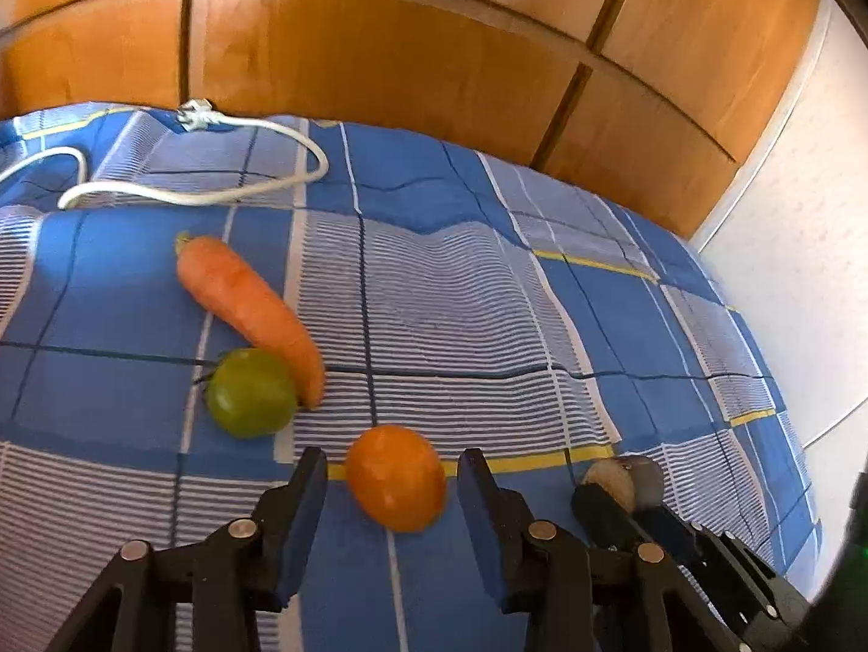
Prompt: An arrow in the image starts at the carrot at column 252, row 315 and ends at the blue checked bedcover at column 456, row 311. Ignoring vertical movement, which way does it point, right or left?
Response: right

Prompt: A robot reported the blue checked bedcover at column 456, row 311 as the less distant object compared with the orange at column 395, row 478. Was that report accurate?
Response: no

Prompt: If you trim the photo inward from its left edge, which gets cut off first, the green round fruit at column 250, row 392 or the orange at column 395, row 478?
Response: the green round fruit

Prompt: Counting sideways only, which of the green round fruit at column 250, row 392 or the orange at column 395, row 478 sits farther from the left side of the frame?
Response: the orange

